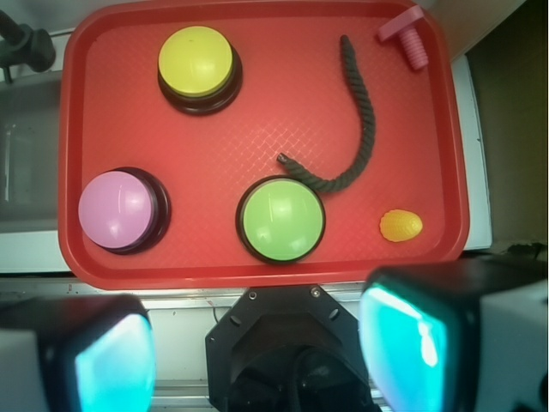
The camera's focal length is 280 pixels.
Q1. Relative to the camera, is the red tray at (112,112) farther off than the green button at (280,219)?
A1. yes

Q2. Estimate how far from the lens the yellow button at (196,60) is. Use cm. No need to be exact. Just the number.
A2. 26

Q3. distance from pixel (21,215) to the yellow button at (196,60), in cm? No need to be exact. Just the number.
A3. 26

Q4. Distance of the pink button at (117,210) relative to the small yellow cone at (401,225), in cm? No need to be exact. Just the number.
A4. 26

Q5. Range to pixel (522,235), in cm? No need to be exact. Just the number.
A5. 26

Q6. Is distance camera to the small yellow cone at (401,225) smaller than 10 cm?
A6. no

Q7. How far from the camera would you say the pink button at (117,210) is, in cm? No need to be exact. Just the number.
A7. 24

